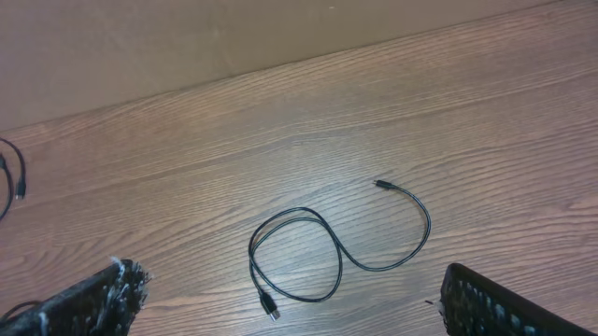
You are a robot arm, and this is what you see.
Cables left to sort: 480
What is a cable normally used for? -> It carries power or signals between devices.
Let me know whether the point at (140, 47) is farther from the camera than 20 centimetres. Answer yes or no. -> Yes.
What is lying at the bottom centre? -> A looped black cable.
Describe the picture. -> Black cables with connectors at their ends lie on a brown wood-grain surface, with dark gripper fingers at the lower corners.
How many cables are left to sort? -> 480 cables
